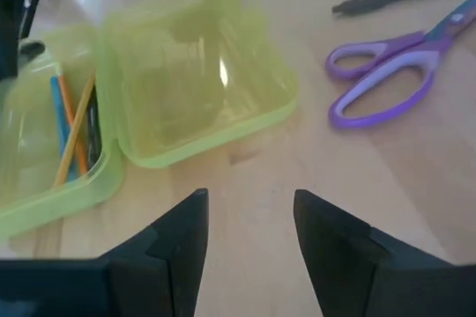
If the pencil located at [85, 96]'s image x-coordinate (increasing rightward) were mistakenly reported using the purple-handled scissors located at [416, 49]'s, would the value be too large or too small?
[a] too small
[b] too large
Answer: b
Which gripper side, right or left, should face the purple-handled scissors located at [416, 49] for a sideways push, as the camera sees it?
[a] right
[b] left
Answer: a
